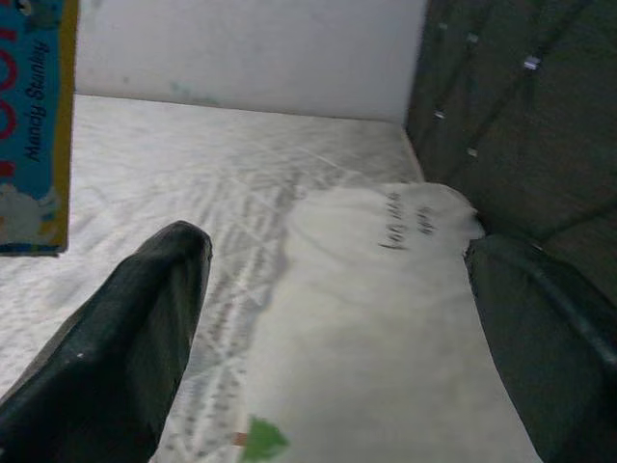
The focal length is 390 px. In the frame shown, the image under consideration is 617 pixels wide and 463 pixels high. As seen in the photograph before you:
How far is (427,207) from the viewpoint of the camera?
0.567 meters

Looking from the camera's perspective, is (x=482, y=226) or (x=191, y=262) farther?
(x=482, y=226)

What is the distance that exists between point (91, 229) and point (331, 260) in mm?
524

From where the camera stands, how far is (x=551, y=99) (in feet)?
1.528

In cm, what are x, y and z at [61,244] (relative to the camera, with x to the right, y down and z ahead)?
(-14.5, 0.9, 23.0)

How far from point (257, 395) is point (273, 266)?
1.121 ft

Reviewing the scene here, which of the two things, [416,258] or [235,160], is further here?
[235,160]

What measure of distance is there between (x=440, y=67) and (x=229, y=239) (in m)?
0.670

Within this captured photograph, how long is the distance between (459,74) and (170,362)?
0.884 m

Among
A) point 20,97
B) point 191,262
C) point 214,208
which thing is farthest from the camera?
point 214,208

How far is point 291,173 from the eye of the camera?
1.008m

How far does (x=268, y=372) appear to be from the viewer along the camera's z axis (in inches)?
15.09

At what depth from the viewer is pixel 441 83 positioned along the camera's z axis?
3.086 feet

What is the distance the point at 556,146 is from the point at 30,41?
1.611 feet

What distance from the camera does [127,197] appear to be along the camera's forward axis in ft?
2.828

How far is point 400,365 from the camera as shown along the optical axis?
0.347 m

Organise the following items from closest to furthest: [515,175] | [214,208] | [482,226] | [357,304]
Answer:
[357,304], [515,175], [482,226], [214,208]

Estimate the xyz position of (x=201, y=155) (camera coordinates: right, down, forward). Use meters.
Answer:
(-0.287, -0.198, 1.068)

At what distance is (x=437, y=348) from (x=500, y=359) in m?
0.293

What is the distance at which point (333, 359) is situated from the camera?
365 mm

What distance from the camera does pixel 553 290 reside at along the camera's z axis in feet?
0.231

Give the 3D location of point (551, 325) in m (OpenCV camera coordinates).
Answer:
(0.043, 0.017, 0.069)
